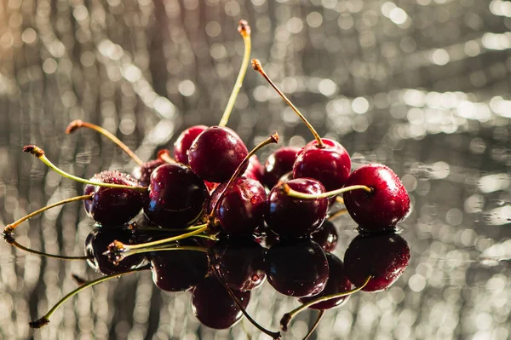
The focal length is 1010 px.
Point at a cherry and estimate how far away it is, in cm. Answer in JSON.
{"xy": [315, 151], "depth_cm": 37.0}
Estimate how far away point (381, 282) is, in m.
0.313
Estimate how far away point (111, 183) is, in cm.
36.8
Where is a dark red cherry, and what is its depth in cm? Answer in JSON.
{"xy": [378, 199], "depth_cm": 35.6}
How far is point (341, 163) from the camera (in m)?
0.370
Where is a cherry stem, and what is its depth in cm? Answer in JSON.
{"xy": [66, 175], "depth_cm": 34.9}
